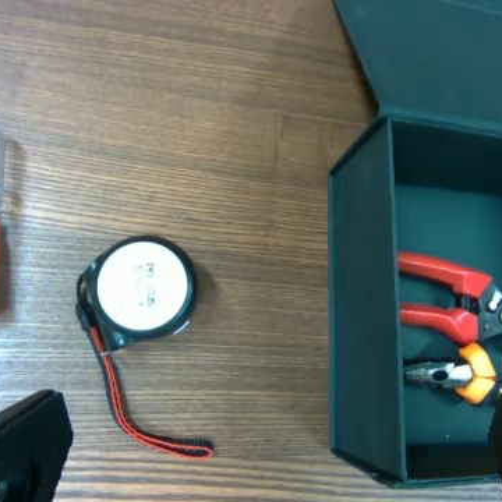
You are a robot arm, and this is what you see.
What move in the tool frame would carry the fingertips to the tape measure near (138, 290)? Left: 72 mm, then down: 45 mm, then forward: 124 mm.
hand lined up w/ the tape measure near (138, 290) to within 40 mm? No.
